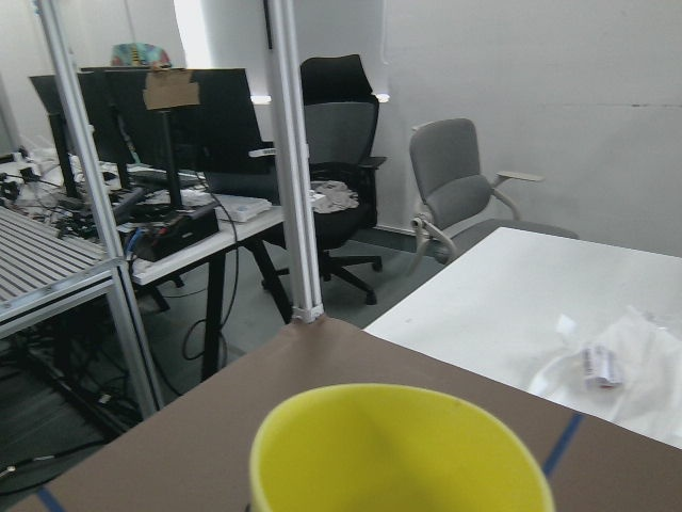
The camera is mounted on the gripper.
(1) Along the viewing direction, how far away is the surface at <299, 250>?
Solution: 27.0 in
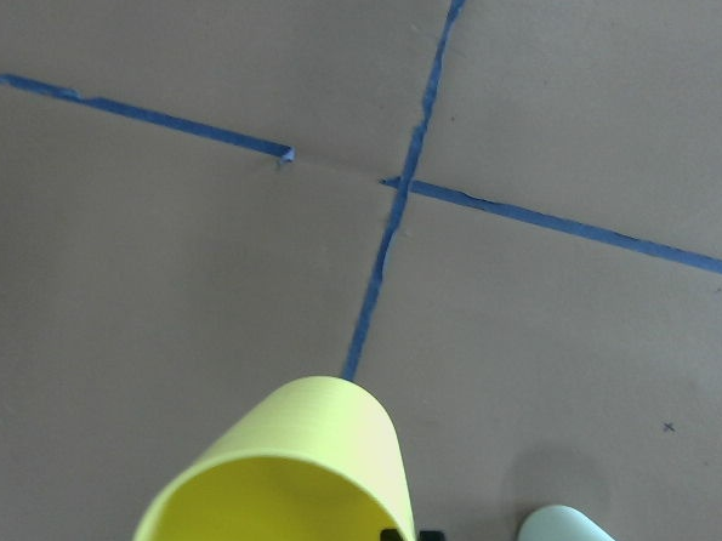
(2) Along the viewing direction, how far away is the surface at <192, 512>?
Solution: 7.1 in
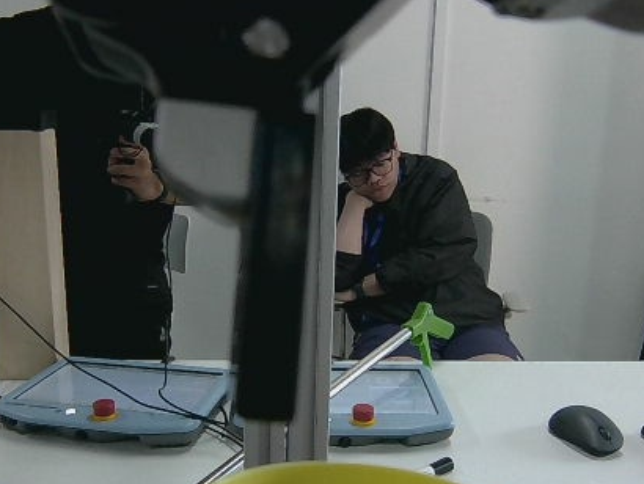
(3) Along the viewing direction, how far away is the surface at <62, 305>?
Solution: 46.8 in
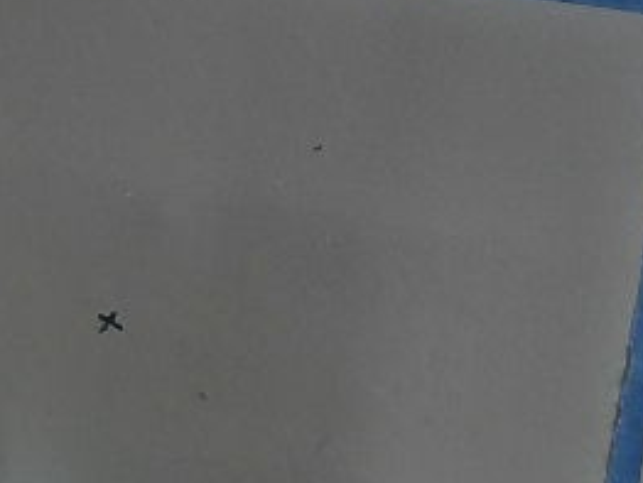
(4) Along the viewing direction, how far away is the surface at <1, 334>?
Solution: 14.2 in
